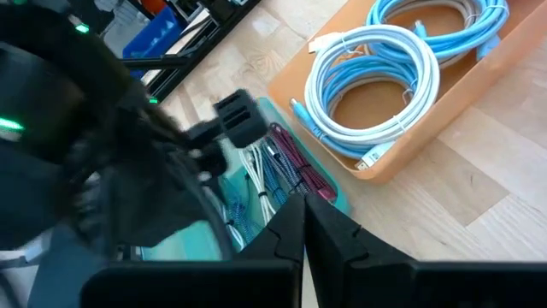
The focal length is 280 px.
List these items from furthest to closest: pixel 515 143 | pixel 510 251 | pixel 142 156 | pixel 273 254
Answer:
pixel 515 143 > pixel 510 251 > pixel 142 156 > pixel 273 254

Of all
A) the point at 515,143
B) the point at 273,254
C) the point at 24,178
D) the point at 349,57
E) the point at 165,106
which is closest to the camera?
the point at 273,254

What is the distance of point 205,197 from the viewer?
7.29 inches

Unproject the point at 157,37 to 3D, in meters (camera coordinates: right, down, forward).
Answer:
(-0.959, -0.972, 2.263)

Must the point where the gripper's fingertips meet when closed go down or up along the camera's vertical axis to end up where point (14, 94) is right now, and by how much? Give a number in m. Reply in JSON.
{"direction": "up", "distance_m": 0.046}

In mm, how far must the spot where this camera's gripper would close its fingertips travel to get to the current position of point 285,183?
249

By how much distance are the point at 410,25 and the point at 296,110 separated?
199mm

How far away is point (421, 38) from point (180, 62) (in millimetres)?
499

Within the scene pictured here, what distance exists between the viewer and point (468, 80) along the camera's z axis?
0.241 m

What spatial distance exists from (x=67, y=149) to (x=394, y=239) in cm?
27.5

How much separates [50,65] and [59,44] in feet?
0.037

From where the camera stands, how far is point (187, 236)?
0.430 metres

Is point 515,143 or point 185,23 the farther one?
point 185,23

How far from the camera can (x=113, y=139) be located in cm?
15.4

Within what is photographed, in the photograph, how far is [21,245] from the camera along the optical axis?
5.05 inches

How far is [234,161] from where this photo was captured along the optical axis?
0.431 m

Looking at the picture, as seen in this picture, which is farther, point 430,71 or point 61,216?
point 430,71

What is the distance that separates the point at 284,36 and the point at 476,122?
13.61 inches

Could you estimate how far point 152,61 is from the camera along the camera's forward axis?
1.932ft

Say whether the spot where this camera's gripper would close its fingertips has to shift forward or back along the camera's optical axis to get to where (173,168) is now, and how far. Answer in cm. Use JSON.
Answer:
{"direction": "forward", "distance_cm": 7.8}

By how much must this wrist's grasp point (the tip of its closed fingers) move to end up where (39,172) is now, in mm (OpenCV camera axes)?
(-109, -12, 6)

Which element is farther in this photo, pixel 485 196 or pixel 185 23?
pixel 185 23

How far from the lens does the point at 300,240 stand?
2.65 inches

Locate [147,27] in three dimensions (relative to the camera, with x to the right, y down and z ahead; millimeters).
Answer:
(-1065, -1071, 2308)

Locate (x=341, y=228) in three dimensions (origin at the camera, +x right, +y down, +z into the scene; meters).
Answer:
(0.018, 0.019, 0.074)

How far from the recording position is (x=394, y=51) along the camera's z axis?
0.951 ft

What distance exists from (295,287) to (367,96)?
35.0 centimetres
